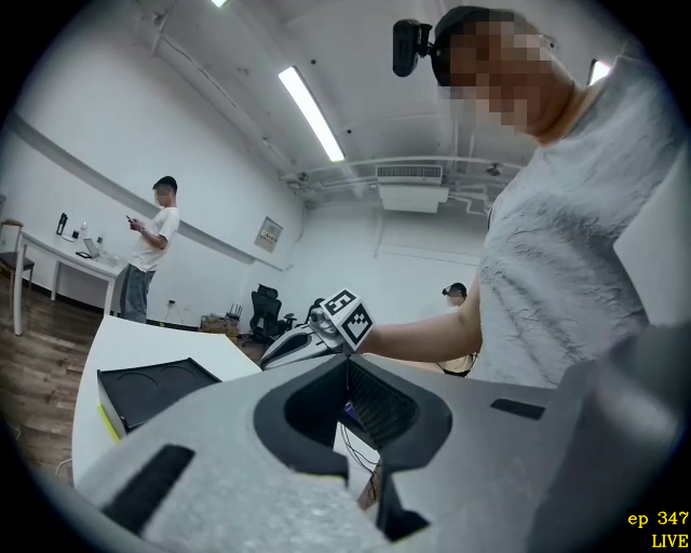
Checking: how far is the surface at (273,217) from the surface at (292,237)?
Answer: Approx. 2 feet
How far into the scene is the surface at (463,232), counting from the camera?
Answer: Approx. 7 feet
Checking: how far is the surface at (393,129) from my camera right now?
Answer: Approx. 5 feet
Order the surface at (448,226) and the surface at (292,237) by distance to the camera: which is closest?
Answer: The surface at (448,226)
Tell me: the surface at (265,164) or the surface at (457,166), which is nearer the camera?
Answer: The surface at (457,166)
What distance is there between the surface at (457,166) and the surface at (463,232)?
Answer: Approx. 3 feet
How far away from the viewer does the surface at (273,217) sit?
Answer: Approx. 8 feet
